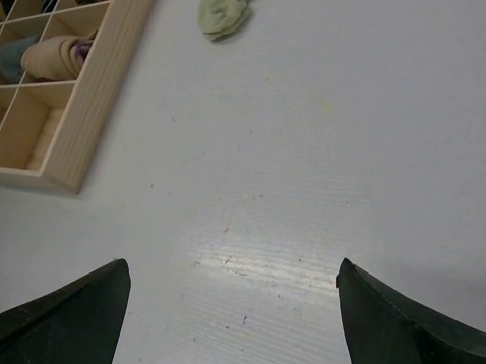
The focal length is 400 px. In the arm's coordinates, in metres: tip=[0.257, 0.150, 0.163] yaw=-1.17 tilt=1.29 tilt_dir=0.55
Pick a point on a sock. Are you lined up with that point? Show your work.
Sock: pixel (225, 10)
Spot straight below the gripper: (341, 323)
Gap right in the image: about -0.089 m
Gap up in the image: about 0.320 m
Image right, in the arm's axes = (cos(yaw), sin(yaw)) = (cos(-1.17), sin(-1.17)) = (0.390, -0.921)
Image up, in the arm's axes = (-sin(yaw), cos(yaw)) = (0.921, 0.390)
Move = gap right * image right + gap up * image up = -0.089 * (0.390, -0.921) + 0.320 * (0.921, 0.390) = (0.260, 0.207) m
New position = tip + move = (0.257, 0.150) + (0.260, 0.207) = (0.517, 0.357) m
Length of the move = sqrt(0.260^2 + 0.207^2) = 0.332 m
Lined up (within 0.02 m)? 0.332 >= 0.02, so no
